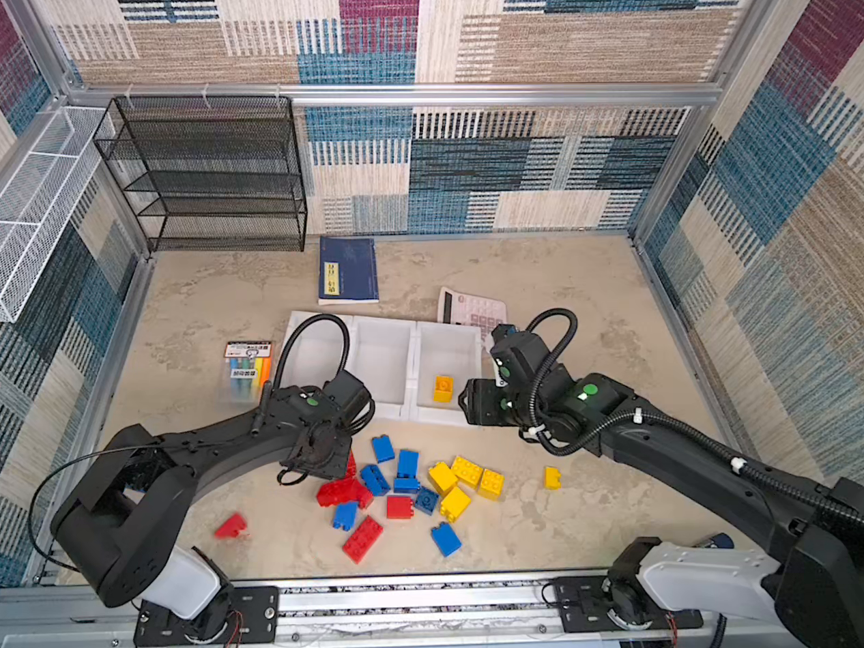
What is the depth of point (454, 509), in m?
0.819
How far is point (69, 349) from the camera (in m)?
0.966
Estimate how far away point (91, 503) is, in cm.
45.6
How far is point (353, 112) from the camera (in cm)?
101.7
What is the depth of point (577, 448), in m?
0.558
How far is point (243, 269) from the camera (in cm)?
118.3
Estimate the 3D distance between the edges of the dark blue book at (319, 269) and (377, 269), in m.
0.127
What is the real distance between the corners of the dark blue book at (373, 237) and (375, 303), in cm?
18.4
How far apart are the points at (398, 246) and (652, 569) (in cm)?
78.4
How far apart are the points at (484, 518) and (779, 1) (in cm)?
95.4
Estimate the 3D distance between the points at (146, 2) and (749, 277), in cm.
112.6
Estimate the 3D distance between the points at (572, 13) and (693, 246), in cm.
53.4
